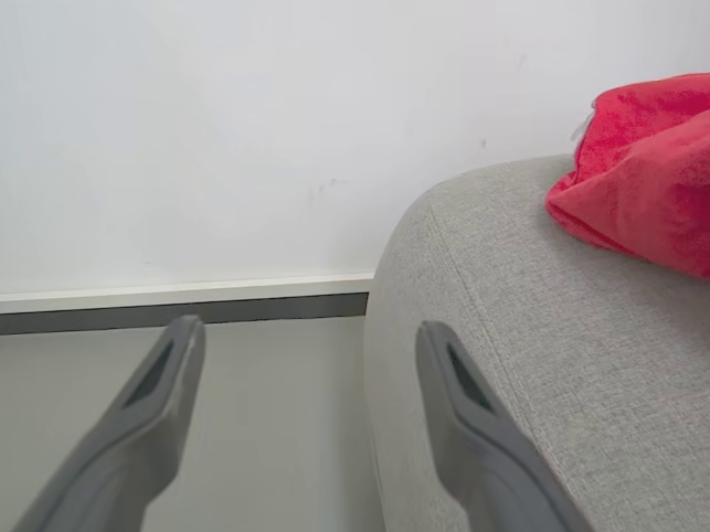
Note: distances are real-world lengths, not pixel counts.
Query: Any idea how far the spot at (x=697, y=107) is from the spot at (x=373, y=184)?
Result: Roughly 413 millimetres
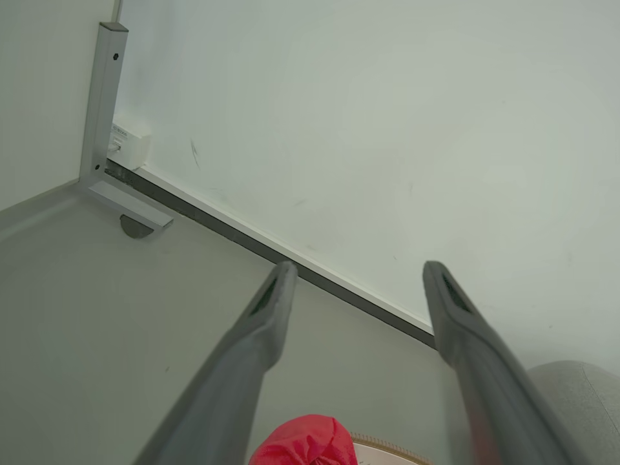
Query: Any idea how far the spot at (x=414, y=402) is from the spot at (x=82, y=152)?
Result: Roughly 880 millimetres
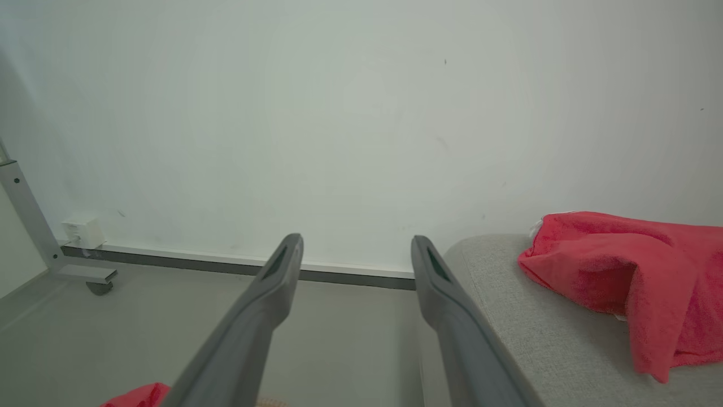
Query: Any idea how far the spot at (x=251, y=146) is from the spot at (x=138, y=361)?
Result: Roughly 547 millimetres
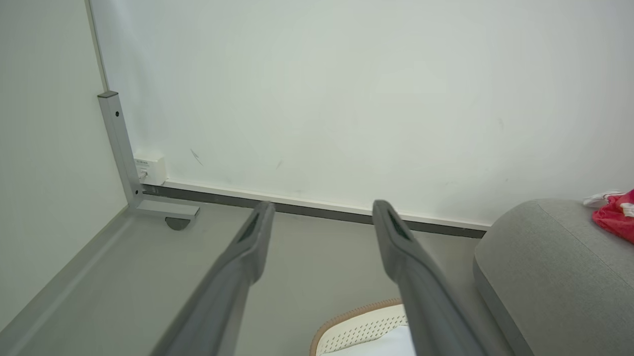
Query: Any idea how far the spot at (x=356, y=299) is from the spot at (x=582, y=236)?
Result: Roughly 506 millimetres
